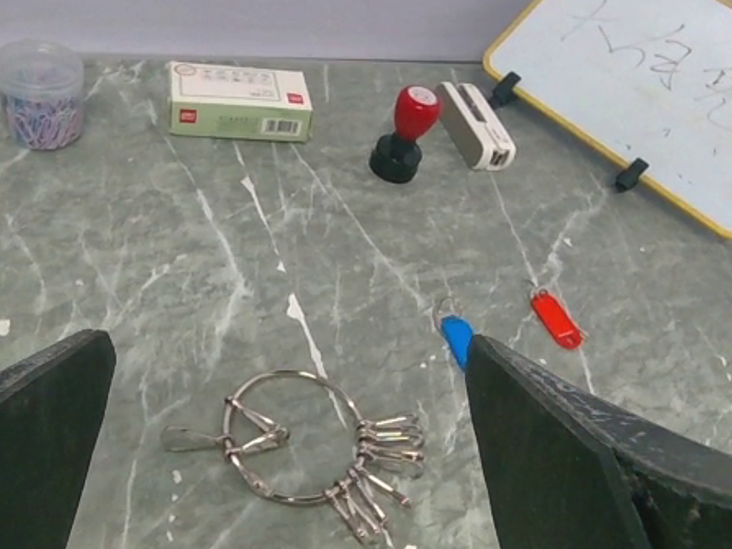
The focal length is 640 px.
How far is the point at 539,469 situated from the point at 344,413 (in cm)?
27.9

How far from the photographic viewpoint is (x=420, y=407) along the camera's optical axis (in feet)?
1.325

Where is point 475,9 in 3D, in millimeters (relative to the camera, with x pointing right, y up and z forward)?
(118, 287, 701)

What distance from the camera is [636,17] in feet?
2.178

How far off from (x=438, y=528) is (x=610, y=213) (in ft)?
1.203

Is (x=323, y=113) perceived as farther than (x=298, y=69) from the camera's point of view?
No

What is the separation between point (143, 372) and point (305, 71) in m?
0.364

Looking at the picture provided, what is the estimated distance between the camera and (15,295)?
36.5 cm

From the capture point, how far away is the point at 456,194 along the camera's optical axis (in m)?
0.556

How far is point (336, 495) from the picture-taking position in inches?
13.71

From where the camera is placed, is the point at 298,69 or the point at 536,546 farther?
the point at 298,69

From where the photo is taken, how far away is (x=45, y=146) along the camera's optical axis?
44.1cm

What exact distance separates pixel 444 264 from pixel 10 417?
413 mm

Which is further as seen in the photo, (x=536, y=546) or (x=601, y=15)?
(x=601, y=15)

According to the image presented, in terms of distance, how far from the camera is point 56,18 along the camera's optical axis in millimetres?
523

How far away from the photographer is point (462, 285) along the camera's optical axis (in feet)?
1.594

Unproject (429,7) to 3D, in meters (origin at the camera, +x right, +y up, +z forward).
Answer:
(0.066, 0.279, 0.674)

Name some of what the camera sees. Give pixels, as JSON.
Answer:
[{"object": "keyring", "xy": [290, 438]}]
